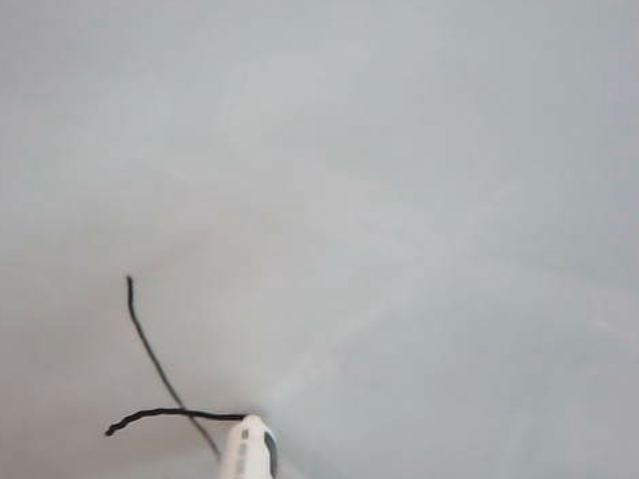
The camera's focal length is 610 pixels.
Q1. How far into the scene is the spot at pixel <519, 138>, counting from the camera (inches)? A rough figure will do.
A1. 5 inches

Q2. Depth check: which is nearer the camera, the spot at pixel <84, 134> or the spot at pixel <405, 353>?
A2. the spot at pixel <405, 353>

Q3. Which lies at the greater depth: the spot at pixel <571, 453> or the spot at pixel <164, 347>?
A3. the spot at pixel <164, 347>

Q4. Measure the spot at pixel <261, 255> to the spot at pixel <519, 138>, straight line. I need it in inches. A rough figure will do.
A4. 3 inches

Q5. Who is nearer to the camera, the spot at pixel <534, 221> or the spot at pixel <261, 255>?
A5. the spot at pixel <534, 221>

